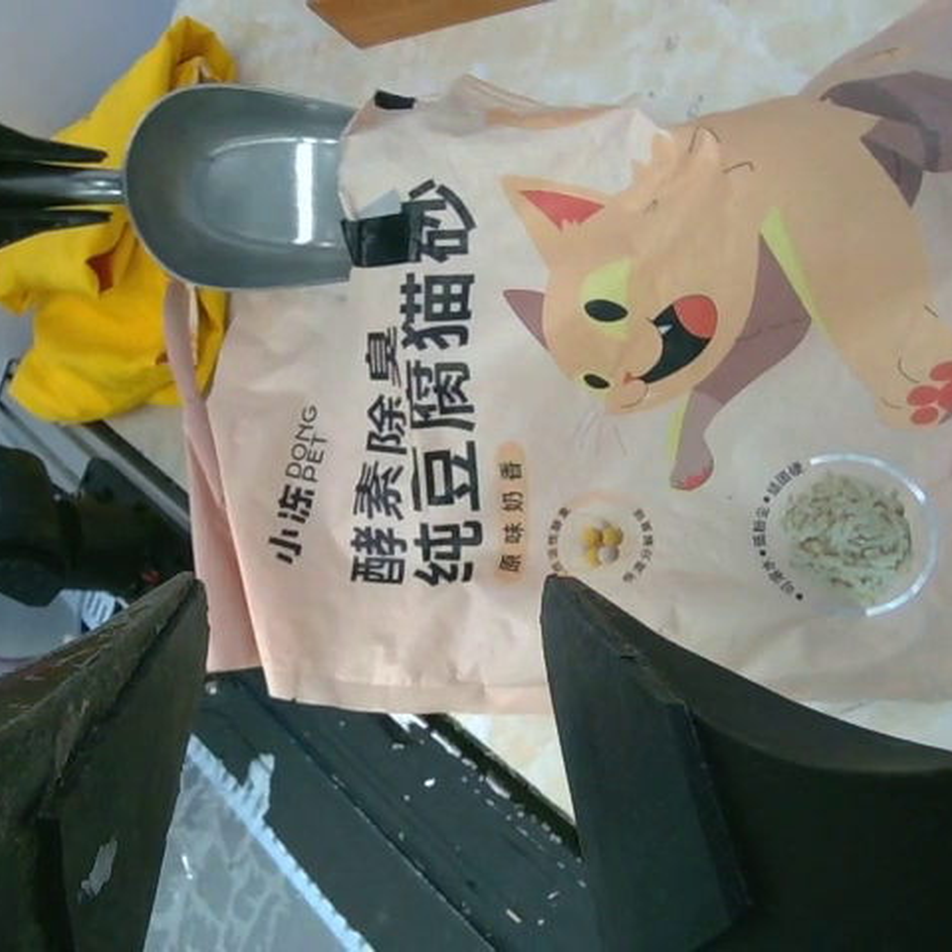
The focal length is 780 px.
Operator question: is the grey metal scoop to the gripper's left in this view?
yes
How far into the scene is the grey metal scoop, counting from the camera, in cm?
Approximately 34.1 cm.
